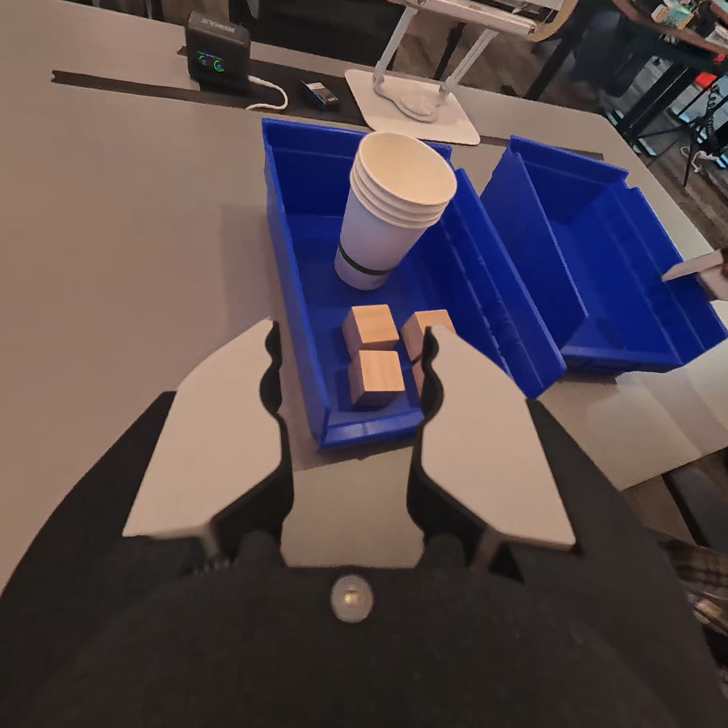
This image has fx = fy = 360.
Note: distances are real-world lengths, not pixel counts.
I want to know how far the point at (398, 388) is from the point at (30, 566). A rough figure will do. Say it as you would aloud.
Twenty-seven centimetres.
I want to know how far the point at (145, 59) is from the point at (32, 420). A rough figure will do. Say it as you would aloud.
Forty-eight centimetres.
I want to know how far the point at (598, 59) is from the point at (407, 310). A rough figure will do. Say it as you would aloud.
Three hundred seventy-one centimetres.
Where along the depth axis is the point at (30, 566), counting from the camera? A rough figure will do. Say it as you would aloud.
Six centimetres.
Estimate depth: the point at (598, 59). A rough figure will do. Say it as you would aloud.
Two hundred seventy-one centimetres.
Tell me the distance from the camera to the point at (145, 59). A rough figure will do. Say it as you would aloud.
Forty-five centimetres.
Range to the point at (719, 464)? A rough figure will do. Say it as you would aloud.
One hundred fifty-eight centimetres.
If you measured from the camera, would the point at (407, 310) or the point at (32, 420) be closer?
The point at (32, 420).
